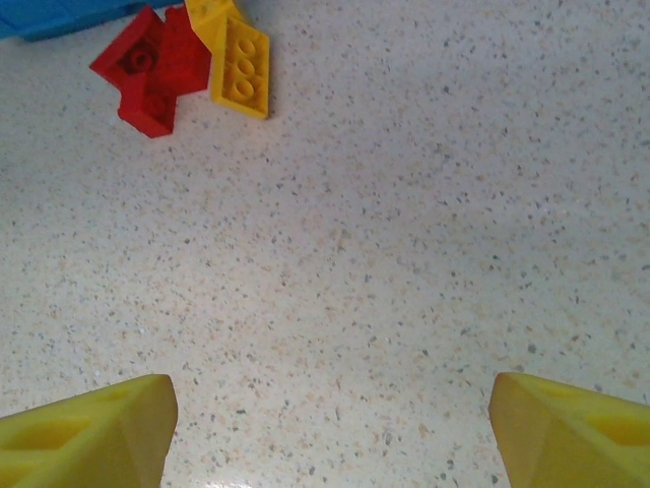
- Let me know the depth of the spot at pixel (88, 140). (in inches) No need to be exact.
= 12
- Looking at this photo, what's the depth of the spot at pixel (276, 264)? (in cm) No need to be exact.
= 23
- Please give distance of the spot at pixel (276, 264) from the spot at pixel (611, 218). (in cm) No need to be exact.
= 17
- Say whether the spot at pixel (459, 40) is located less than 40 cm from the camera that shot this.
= yep
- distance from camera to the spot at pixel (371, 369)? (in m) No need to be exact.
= 0.20
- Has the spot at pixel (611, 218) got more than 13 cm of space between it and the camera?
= yep
